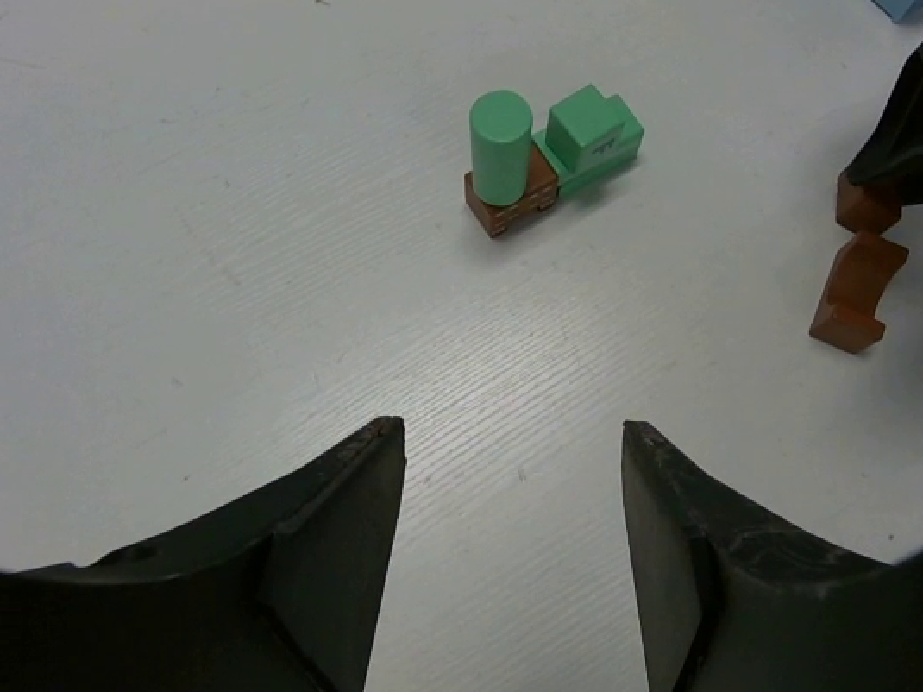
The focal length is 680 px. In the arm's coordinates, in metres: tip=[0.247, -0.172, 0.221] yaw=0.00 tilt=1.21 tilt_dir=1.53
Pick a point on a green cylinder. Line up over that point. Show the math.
Green cylinder: pixel (499, 114)
Where the gripper would land: (488, 520)
Gap right in the picture ≈ -0.001 m
Gap up in the picture ≈ 0.175 m
Picture right, in the arm's axes = (cos(yaw), sin(yaw)) = (cos(0.00), sin(0.00)) = (1.000, 0.000)
Picture up, in the arm's axes = (-sin(yaw), cos(yaw)) = (0.000, 1.000)
Move = gap right × picture right + gap up × picture up = -0.001 × (1.000, 0.000) + 0.175 × (0.000, 1.000) = (-0.001, 0.175) m
Target = tip + move = (0.247, -0.172) + (-0.001, 0.175) = (0.246, 0.003) m
Distance to move = √((-0.001)² + 0.175²) = 0.175 m
Lined up already (within 0.02 m)? 0.175 ≥ 0.02, so no
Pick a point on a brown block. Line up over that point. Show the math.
Brown block: pixel (866, 264)
Where the gripper would land: (488, 520)
Gap right in the picture ≈ 0.210 m
Gap up in the picture ≈ 0.139 m
Picture right, in the arm's axes = (cos(yaw), sin(yaw)) = (cos(0.00), sin(0.00)) = (1.000, 0.000)
Picture up, in the arm's axes = (-sin(yaw), cos(yaw)) = (0.000, 1.000)
Move = gap right × picture right + gap up × picture up = 0.210 × (1.000, 0.000) + 0.139 × (0.000, 1.000) = (0.210, 0.139) m
Target = tip + move = (0.247, -0.172) + (0.210, 0.139) = (0.457, -0.033) m
Distance to move = √(0.210² + 0.139²) = 0.252 m
Lined up already (within 0.02 m)? 0.252 ≥ 0.02, so no
